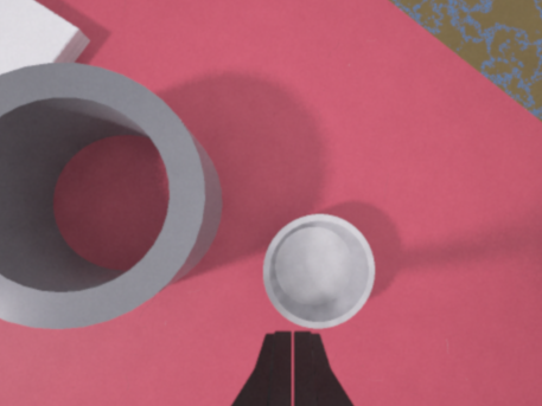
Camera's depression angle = 86°
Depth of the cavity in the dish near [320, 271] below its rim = 17 mm
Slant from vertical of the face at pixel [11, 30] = 90°
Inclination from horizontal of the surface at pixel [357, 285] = 78°
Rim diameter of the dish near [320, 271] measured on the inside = 54 mm
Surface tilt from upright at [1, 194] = 0°
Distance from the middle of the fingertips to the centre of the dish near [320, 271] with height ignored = 28 mm
